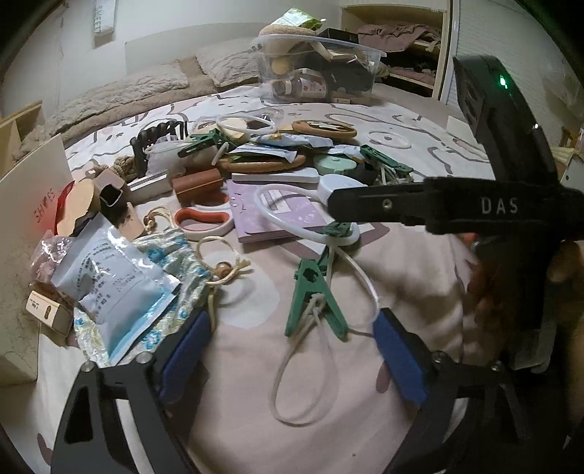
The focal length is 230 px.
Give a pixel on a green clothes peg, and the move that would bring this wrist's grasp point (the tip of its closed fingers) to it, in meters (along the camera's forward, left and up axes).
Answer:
(298, 304), offset (-0.016, -0.005, 0.007)

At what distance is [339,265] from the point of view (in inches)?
5.53

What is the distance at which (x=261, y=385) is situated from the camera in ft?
0.294

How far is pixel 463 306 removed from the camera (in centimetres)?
11.3

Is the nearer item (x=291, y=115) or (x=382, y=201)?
(x=382, y=201)

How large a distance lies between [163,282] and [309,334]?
0.301 ft

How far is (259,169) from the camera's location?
0.646ft

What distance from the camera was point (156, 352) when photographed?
7.0 cm

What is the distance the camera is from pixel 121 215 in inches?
6.32

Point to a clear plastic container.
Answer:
(317, 69)

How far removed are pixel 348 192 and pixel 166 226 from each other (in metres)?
0.150

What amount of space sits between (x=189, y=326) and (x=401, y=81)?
1.525 meters

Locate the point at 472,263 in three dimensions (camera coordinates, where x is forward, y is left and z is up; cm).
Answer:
(13.6, -14.8, -1.1)

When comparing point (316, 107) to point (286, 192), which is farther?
point (316, 107)

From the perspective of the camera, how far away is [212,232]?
0.160m

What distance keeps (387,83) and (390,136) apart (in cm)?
115.0

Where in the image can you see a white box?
(29, 204)

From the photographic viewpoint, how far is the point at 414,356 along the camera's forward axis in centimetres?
6.6

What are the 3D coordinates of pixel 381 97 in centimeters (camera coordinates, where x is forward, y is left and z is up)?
(68.3, -36.3, 60.5)

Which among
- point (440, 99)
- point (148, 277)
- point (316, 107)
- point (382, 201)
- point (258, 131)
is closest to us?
point (382, 201)
